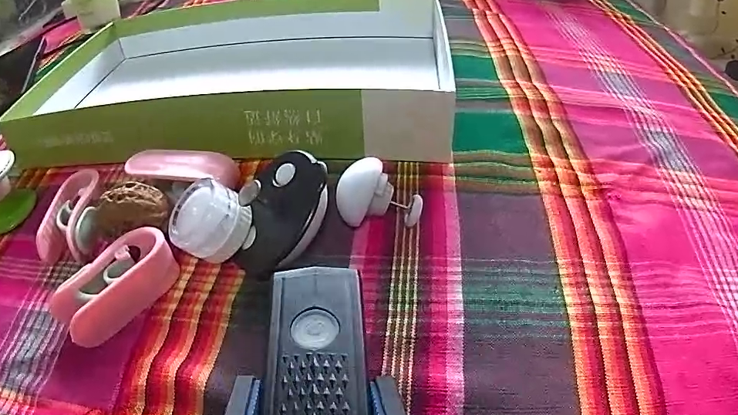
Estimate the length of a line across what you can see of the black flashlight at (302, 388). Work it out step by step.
True size ≈ 2.5 cm
Opposite edges: (264, 391), (367, 384)
Apparent size = sqrt((367 - 264)^2 + (391 - 384)^2) = 103 px
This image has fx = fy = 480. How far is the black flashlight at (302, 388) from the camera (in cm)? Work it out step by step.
Distance = focal length * true size / apparent size = 480 * 2.5 / 103 = 11.7 cm
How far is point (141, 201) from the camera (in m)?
0.167
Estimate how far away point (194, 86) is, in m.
0.274
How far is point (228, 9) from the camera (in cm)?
29.1
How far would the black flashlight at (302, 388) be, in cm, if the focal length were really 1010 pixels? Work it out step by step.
Distance = focal length * true size / apparent size = 1010 * 2.5 / 103 = 24.5 cm
